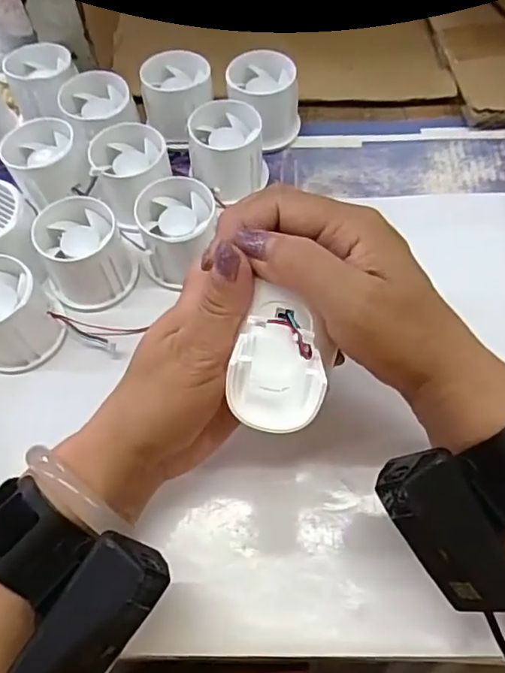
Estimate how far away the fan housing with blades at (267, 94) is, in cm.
42.7
